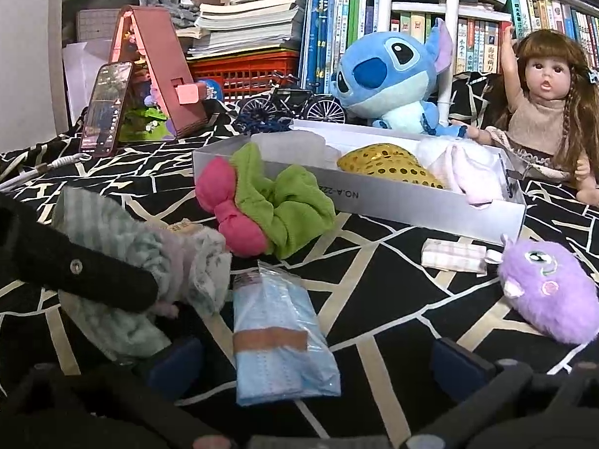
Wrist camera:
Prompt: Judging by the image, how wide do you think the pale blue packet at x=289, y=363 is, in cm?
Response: 3.9 cm

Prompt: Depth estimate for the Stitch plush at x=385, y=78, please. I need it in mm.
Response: 439 mm

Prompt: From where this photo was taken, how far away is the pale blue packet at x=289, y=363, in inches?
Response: 5.6 in

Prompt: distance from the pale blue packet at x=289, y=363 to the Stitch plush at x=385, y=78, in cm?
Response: 41.5 cm

